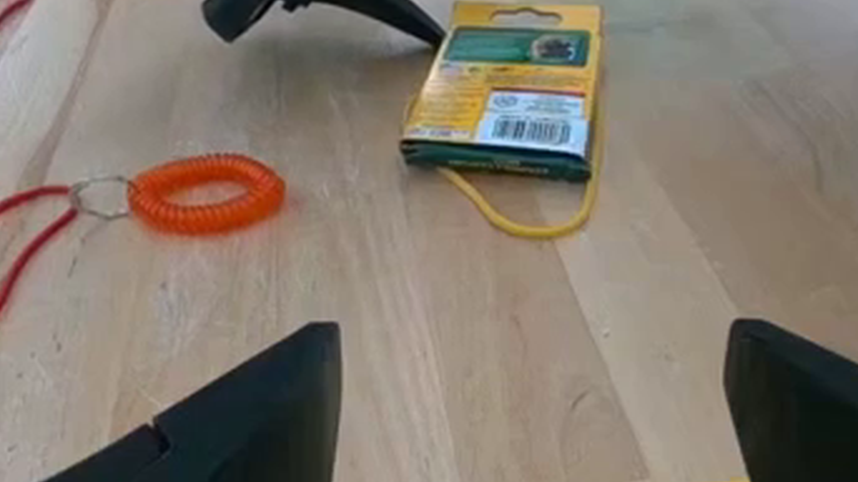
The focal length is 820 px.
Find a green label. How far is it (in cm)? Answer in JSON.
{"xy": [480, 46], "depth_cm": 36.7}
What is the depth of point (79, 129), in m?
0.35
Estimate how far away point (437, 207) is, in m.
0.30
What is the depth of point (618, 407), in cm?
22.7
